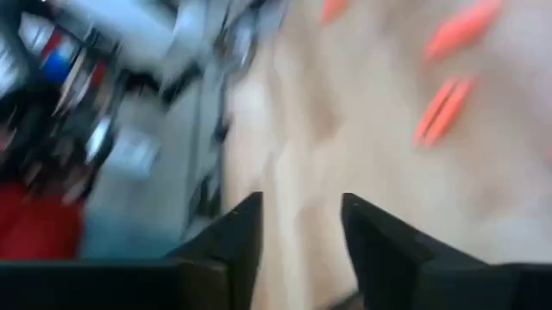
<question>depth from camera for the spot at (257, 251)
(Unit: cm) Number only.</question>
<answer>9.5</answer>
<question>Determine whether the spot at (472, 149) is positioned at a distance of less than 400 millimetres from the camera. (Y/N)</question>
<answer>Y</answer>
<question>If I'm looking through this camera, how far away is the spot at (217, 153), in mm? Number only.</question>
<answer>528</answer>
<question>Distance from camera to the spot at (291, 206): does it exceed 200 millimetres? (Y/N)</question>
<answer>Y</answer>
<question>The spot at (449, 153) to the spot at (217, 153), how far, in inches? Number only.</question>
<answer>15.1</answer>
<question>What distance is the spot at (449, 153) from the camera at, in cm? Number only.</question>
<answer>25.1</answer>
